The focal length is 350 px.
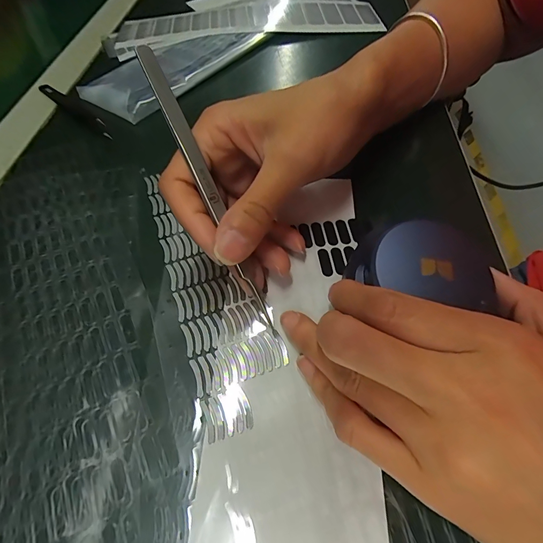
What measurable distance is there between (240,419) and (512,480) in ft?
0.35

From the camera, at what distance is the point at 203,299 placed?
201 mm

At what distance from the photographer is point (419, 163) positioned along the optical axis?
0.31m

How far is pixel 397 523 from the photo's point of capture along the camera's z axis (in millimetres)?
140

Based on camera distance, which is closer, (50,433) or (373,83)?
(50,433)

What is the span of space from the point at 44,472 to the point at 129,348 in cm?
6.2

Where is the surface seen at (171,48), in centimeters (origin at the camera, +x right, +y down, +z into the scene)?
(-10.2, -22.9, 35.6)

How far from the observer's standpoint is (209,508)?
143 millimetres

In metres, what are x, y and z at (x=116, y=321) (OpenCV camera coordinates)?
(-0.086, 0.028, 0.193)

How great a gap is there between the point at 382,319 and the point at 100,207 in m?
0.21

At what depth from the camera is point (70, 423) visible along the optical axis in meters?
0.17

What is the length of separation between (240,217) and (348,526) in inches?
5.51

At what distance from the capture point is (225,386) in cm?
17.2

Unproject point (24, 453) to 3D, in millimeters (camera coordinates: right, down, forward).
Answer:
(-112, 83, 158)

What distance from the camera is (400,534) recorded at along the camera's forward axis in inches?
5.44

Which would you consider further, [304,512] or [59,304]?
[59,304]

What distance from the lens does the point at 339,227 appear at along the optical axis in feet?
0.75

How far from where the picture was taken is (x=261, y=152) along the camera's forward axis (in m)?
0.18

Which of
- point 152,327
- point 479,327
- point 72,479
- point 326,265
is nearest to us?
point 479,327

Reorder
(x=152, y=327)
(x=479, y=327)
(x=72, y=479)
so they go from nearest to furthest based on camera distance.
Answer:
(x=479, y=327) < (x=72, y=479) < (x=152, y=327)

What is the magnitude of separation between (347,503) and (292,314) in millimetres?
87

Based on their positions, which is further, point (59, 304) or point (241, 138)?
point (59, 304)
